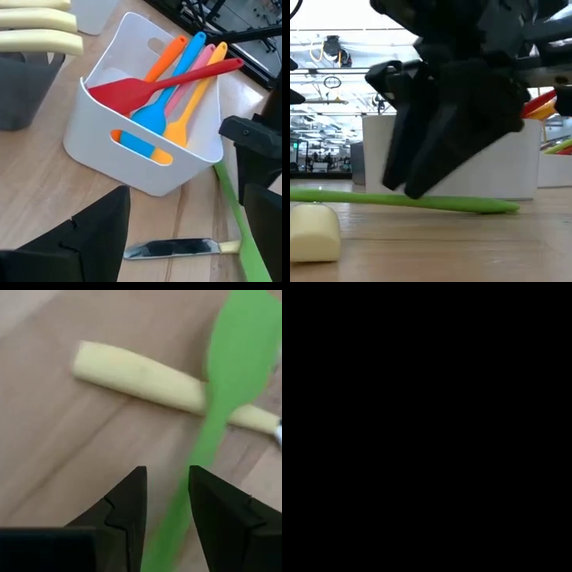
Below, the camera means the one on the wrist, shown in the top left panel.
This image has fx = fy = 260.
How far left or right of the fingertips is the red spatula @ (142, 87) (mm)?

Left 31 mm

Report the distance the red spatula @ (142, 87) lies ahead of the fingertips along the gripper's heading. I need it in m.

0.198 m

